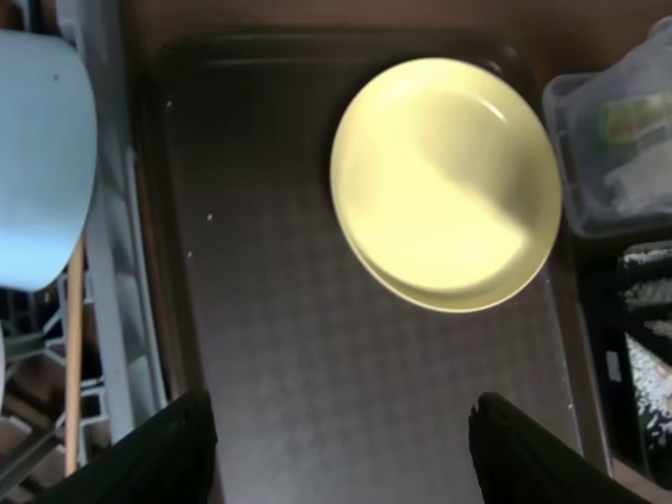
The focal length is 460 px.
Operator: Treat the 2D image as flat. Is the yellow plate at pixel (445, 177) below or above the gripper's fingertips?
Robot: above
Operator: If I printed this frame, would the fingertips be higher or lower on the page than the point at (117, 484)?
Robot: higher
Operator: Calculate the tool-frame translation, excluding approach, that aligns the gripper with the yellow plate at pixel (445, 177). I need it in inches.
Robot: right: 3.0 in, then down: 1.1 in
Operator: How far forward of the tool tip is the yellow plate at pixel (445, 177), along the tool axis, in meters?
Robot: approximately 0.264 m
